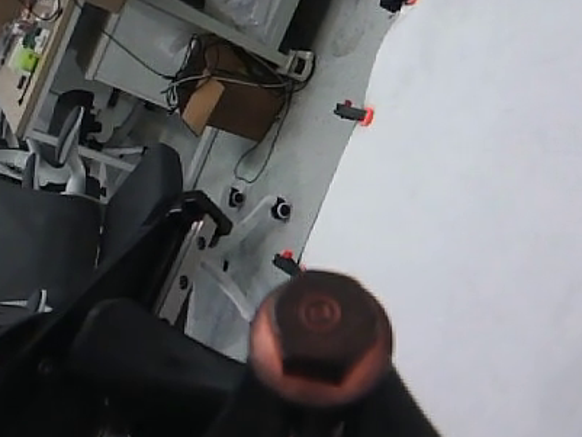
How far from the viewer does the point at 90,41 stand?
2468 mm

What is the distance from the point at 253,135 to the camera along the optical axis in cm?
246.5

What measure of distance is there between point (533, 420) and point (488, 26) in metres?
0.304

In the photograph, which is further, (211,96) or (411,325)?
(211,96)

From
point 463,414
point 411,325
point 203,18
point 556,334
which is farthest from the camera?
point 203,18

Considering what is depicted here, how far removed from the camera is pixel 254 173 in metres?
2.444

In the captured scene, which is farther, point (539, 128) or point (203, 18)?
point (203, 18)

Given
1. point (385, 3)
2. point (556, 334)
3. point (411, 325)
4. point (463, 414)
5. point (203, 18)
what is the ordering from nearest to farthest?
point (556, 334)
point (463, 414)
point (411, 325)
point (385, 3)
point (203, 18)

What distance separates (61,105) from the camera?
9.235 feet

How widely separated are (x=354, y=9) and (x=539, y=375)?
185.1 centimetres

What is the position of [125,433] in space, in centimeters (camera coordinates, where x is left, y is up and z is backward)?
(3.4, -4.4, -15.1)

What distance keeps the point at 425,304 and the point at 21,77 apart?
7.704 ft

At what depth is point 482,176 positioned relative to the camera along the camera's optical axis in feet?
1.697

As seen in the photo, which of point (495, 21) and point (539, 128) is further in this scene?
point (495, 21)

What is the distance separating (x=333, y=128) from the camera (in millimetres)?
2072

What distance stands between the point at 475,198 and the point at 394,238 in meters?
0.089

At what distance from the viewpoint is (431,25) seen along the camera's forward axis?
2.055ft

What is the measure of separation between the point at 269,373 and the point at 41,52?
2476 mm

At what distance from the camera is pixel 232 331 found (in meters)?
2.106

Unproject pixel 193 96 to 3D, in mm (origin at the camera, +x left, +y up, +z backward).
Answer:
(335, 421, -2446)

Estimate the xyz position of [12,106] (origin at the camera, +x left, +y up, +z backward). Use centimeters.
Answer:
(97.0, 39.2, -251.6)

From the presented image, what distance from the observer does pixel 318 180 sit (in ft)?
6.765

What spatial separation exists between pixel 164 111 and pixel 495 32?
281.9 cm
